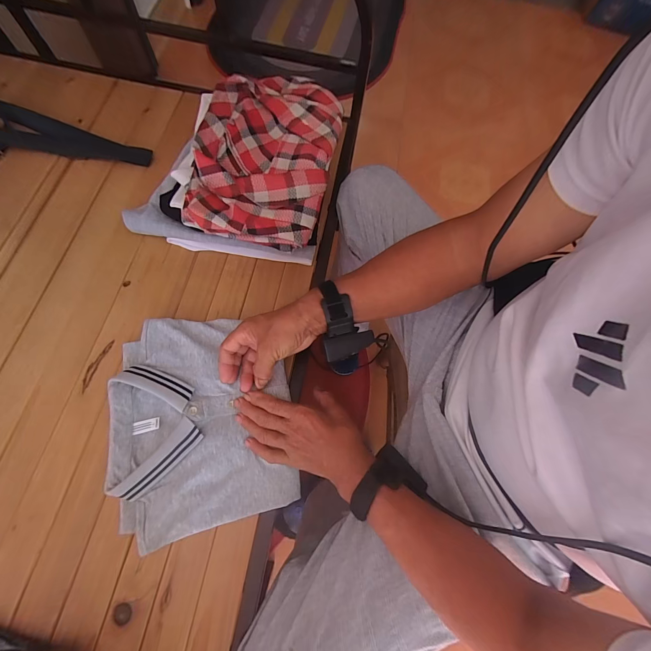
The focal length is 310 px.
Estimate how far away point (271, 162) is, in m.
0.480
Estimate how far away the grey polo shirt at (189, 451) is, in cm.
41.7
